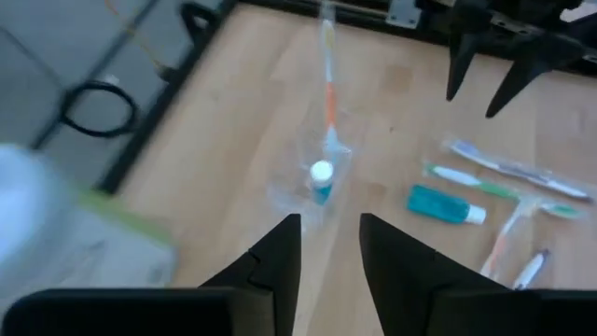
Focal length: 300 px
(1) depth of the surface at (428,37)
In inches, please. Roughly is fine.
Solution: From the lens, the surface at (428,37) is about 20 inches away.
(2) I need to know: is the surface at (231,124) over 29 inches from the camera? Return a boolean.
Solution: false
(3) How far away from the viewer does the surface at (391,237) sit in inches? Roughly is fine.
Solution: The image puts the surface at (391,237) at a depth of 3 inches.
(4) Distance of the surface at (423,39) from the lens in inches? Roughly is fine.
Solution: The estimated depth of the surface at (423,39) from the camera is 20 inches.
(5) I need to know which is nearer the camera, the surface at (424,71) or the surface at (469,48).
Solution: Comparing the surface at (424,71) and the surface at (469,48), the smaller distance from the camera belongs to the surface at (469,48).
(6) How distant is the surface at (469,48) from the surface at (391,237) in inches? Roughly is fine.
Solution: The direct distance between the surface at (391,237) and the surface at (469,48) works out to 10 inches.
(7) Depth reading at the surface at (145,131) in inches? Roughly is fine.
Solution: The z-distance from the camera to the surface at (145,131) is 17 inches.
